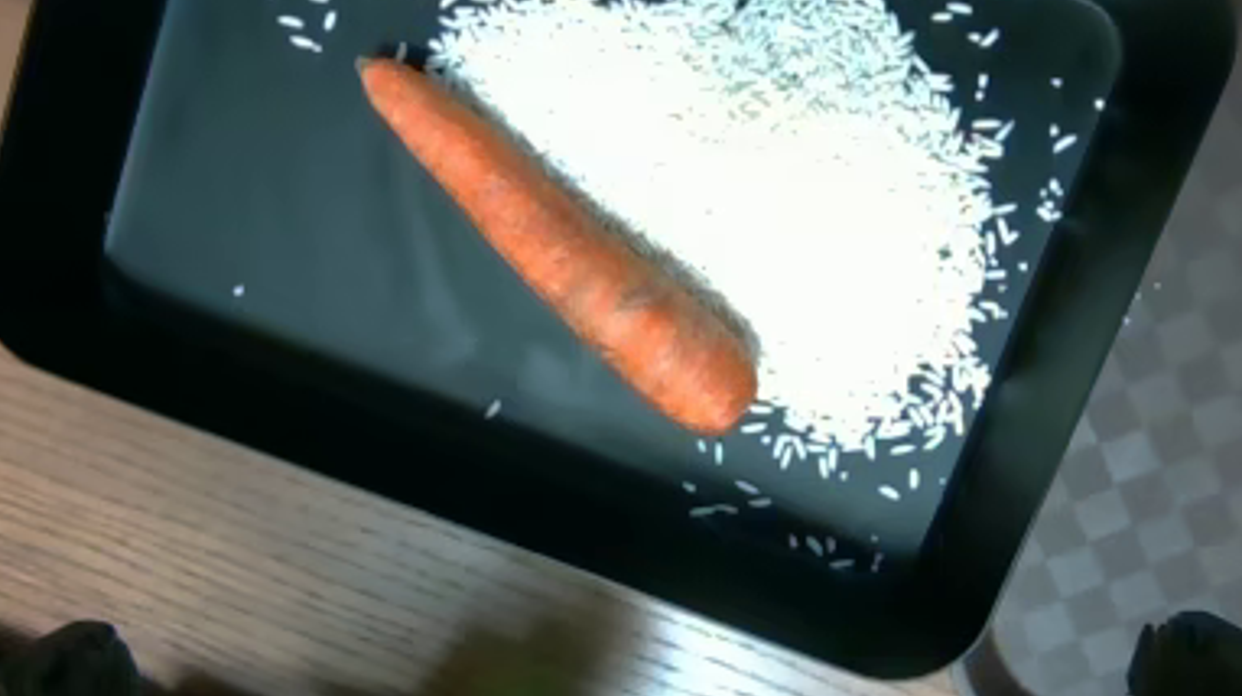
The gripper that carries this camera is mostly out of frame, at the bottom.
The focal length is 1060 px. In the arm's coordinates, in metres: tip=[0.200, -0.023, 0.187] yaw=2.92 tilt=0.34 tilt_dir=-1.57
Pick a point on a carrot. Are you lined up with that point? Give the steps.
Carrot: pixel (661, 336)
Spot straight below the gripper: (675, 350)
Offset right in the image ≈ -0.004 m
Offset up in the image ≈ 0.003 m
Image right, in the arm's axes = (cos(yaw), sin(yaw)) = (cos(2.92), sin(2.92)) = (-0.976, 0.220)
Image up, in the arm's axes = (-sin(yaw), cos(yaw)) = (-0.220, -0.976)
Move = offset right × image right + offset up × image up = -0.004 × (-0.976, 0.220) + 0.003 × (-0.220, -0.976) = (0.003, -0.004) m
Target = tip + move = (0.200, -0.023) + (0.003, -0.004) = (0.203, -0.027) m
Length of the move = √(0.003² + (-0.004)²) = 0.005 m
Lined up (within 0.02 m)? 0.005 < 0.02, so yes
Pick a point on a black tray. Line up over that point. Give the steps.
Black tray: pixel (112, 304)
Spot straight below the gripper: (675, 350)
Offset right in the image ≈ -0.164 m
Offset up in the image ≈ 0.004 m
Image right, in the arm's axes = (cos(yaw), sin(yaw)) = (cos(2.92), sin(2.92)) = (-0.976, 0.220)
Image up, in the arm's axes = (-sin(yaw), cos(yaw)) = (-0.220, -0.976)
Move = offset right × image right + offset up × image up = -0.164 × (-0.976, 0.220) + 0.004 × (-0.220, -0.976) = (0.159, -0.040) m
Target = tip + move = (0.200, -0.023) + (0.159, -0.040) = (0.359, -0.063) m
Length of the move = √(0.159² + (-0.040)²) = 0.164 m
Lined up already (within 0.02 m)? 0.164 ≥ 0.02, so no
